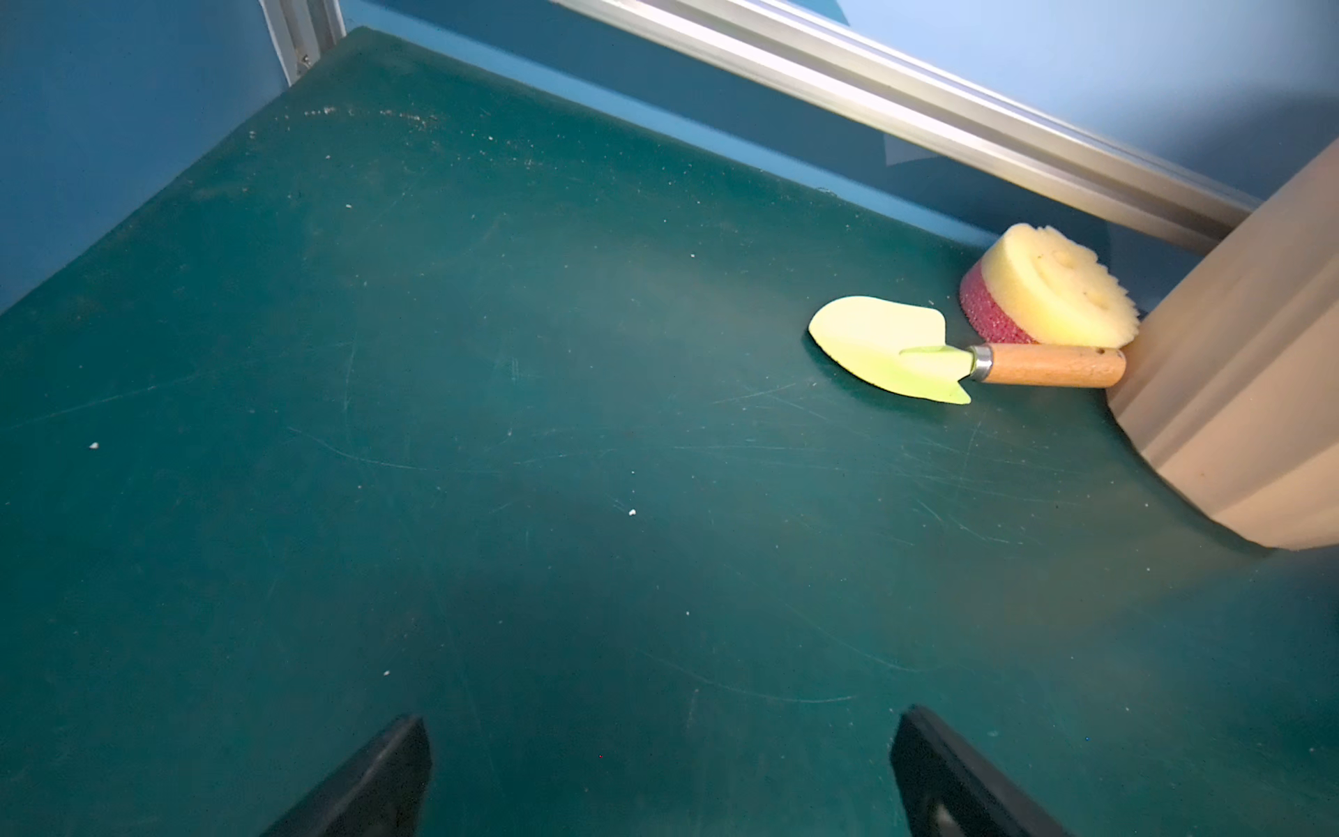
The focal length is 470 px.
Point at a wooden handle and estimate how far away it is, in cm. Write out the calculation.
Location: (1034, 364)
Edge pixels: (992, 362), (1124, 369)
Span in the image = √((1124 − 992)² + (369 − 362)²) = 132 px
Real span ≈ 7.7 cm
Distance from the camera = focal length × real span ÷ span in the image = 470 × 7.7 ÷ 132 = 27.4 cm
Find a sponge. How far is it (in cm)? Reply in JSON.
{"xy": [1039, 291], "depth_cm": 28.1}
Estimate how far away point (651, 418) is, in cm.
21.5
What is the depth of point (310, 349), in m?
0.191
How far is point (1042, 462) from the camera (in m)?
0.271
